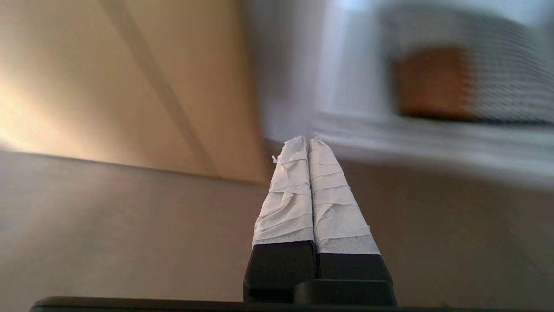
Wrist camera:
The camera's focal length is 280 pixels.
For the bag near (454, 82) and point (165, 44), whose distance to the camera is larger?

The bag near (454, 82).

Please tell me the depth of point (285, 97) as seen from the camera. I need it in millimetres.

619 mm.

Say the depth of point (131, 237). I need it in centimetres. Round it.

74 cm.

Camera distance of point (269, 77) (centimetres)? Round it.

57 cm.

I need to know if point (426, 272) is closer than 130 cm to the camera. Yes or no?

Yes.

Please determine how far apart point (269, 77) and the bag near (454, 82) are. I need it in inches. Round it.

19 in.

